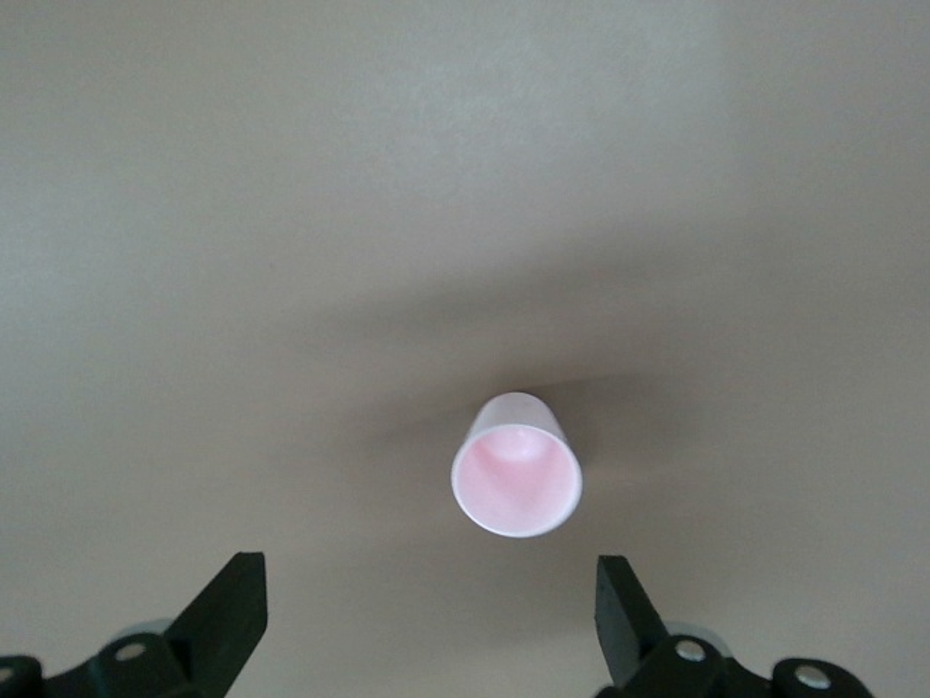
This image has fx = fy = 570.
How far forward is the cup at pixel x=516, y=466, measured from the fingertips along where the gripper points?
[A] 24.7 cm [B] 48.5 cm [C] 95.2 cm
[A] 24.7 cm
Is the cup at pixel x=516, y=466 further left than the gripper is?
[A] No [B] Yes
[A] No
